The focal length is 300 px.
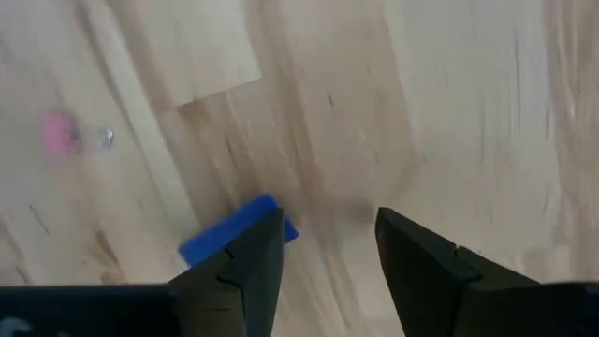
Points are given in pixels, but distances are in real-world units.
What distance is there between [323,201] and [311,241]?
1.7 centimetres

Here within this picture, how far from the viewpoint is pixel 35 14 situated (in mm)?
107

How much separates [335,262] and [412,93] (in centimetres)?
7.0

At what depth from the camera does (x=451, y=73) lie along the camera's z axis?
0.097 metres

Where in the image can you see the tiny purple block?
(235, 235)

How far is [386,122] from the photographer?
0.341 feet

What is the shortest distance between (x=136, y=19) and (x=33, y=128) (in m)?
0.063

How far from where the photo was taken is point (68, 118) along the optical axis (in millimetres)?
116

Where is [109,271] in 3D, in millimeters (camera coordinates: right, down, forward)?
(-88, 46, 136)

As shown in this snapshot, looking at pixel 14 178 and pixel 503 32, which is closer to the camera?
pixel 503 32

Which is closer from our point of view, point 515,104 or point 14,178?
point 515,104

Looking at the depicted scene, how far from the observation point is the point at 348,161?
4.30 inches

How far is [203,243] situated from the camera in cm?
11.8

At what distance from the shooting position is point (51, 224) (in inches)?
5.18

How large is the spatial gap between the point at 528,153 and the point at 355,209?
0.201ft

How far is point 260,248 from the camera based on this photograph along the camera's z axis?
7.4 cm

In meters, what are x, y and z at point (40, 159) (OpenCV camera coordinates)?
(-0.108, -0.004, 0.123)

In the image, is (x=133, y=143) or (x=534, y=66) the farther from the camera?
(x=133, y=143)
